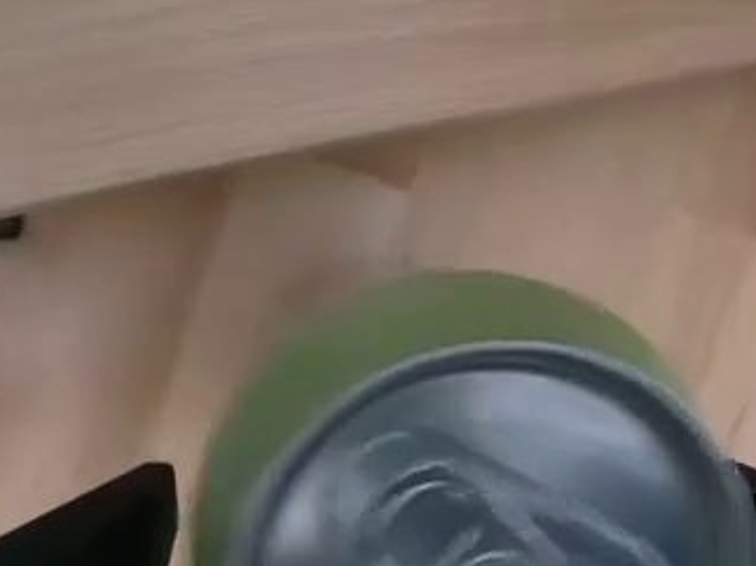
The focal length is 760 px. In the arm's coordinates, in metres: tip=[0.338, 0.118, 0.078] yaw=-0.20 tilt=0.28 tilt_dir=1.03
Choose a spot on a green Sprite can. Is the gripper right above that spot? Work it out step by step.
Green Sprite can: pixel (476, 541)
Where the gripper would land: (446, 487)
Offset right in the image ≈ -0.004 m
Offset up in the image ≈ 0.004 m
Image right, in the arm's axes = (cos(yaw), sin(yaw)) = (cos(-0.20), sin(-0.20)) = (0.980, -0.199)
Image up, in the arm's axes = (-sin(yaw), cos(yaw)) = (0.199, 0.980)
Move = offset right · image right + offset up · image up = -0.004 · (0.980, -0.199) + 0.004 · (0.199, 0.980) = (-0.003, 0.005) m
New position = tip + move = (0.338, 0.118) + (-0.003, 0.005) = (0.335, 0.123) m
Length of the move = √((-0.003)² + 0.005²) = 0.006 m
Lined up (within 0.02 m)? 0.006 < 0.02, so yes
